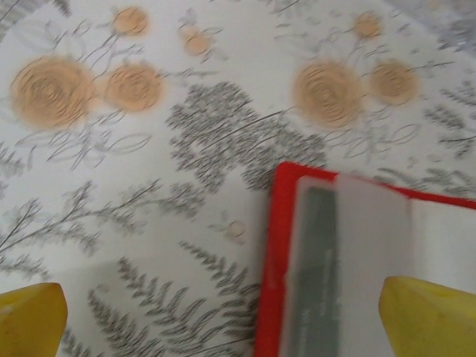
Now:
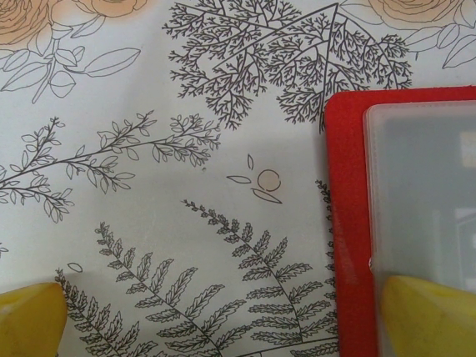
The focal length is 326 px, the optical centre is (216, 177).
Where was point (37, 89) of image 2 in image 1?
[74, 161]
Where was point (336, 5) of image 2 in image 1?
[280, 113]
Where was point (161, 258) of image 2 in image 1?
[164, 281]
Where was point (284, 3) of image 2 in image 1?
[247, 109]
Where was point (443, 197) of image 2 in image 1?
[343, 241]
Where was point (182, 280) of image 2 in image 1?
[177, 296]
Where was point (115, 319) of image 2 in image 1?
[131, 324]
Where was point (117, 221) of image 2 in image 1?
[133, 255]
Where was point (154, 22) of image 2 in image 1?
[160, 117]
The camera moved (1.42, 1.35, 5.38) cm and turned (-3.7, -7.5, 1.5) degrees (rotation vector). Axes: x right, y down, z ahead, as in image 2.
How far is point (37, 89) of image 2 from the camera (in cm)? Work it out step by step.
Same point in image 1: (74, 161)
Lens distortion: small
Without the rotation = (74, 161) rotated by (3.7, 7.5, -1.5) degrees = (121, 144)
Shift in x = 121 - 37 = 84 px
Pixels from centre = 121 - 216 = -95 px
Depth = (focal length * move right - pixels from centre * move ahead) / shift = (326 * 1.42 - (-95) * 5.38) / 84 = (462.92 - (-511.1)) / 84 = 974.02 / 84 = 11.6 cm
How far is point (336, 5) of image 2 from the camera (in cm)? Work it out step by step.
Same point in image 1: (280, 113)
Lens distortion: small
Without the rotation = (280, 113) rotated by (3.7, 7.5, -1.5) degrees = (325, 86)
Shift in y = 86 - 5 = 81 px
Pixels from centre = 86 - 177 = -91 px
Depth = (focal length * move down - pixels from centre * move ahead) / shift = (326 * 1.35 - (-91) * 5.38) / 81 = (440.1 - (-489.58)) / 81 = 929.68 / 81 = 11.5 cm
